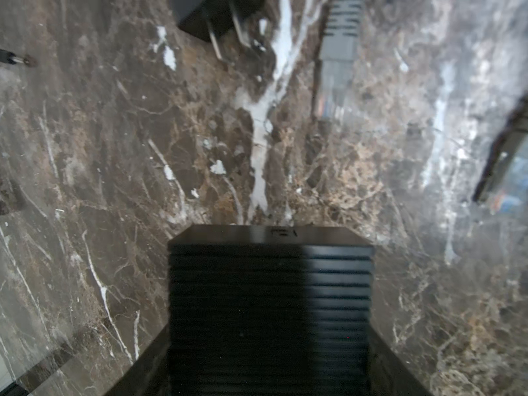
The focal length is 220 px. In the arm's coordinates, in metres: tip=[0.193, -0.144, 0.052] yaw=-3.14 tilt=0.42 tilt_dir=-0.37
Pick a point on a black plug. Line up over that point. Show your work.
Black plug: pixel (205, 18)
Where the gripper would land: (294, 263)
Error right in the picture ≈ -0.038 m
Error up in the picture ≈ 0.116 m
Picture right, in the arm's axes = (cos(yaw), sin(yaw)) = (cos(-3.14), sin(-3.14)) = (-1.000, -0.002)
Picture up, in the arm's axes = (-sin(yaw), cos(yaw)) = (0.002, -1.000)
Move = error right × picture right + error up × picture up = -0.038 × (-1.000, -0.002) + 0.116 × (0.002, -1.000) = (0.038, -0.116) m
New position = tip + move = (0.193, -0.144) + (0.038, -0.116) = (0.231, -0.260) m
Distance to move = √(0.038² + (-0.116)²) = 0.122 m
Lined up before moving (within 0.02 m)? 0.122 ≥ 0.02, so no
